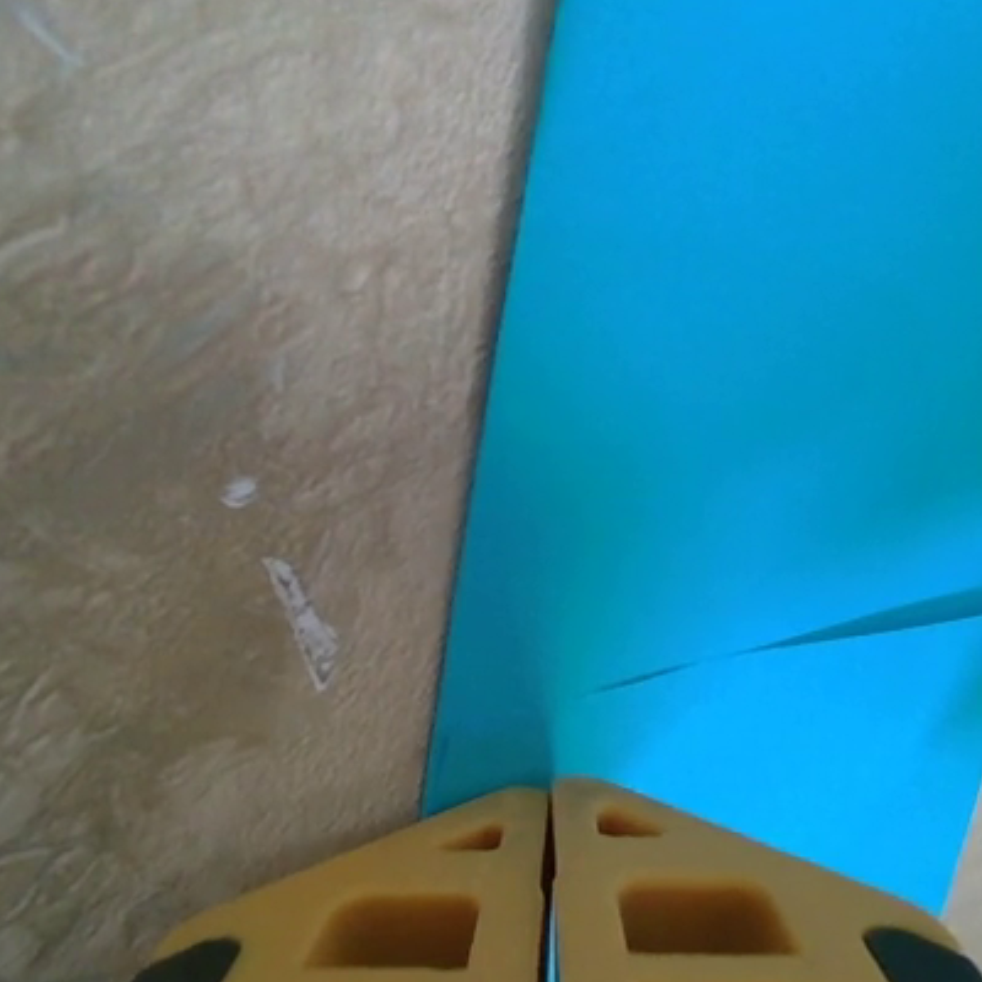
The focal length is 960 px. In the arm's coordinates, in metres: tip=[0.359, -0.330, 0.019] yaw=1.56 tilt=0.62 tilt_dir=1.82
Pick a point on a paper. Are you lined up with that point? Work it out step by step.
Paper: at (840, 308)
Spot straight below the gripper: (540, 819)
Gap right in the image ≈ 0.034 m
Gap up in the image ≈ 0.048 m
Image right, in the arm's axes = (cos(yaw), sin(yaw)) = (cos(1.56), sin(1.56)) = (0.011, 1.000)
Image up, in the arm's axes = (-sin(yaw), cos(yaw)) = (-1.000, 0.011)
Move = gap right × image right + gap up × image up = 0.034 × (0.011, 1.000) + 0.048 × (-1.000, 0.011) = (-0.048, 0.035) m
Target = tip + move = (0.359, -0.330) + (-0.048, 0.035) = (0.311, -0.295) m
Length of the move = √((-0.048)² + 0.035²) = 0.059 m
Lined up (within 0.02 m)? 0.059 ≥ 0.02, so no
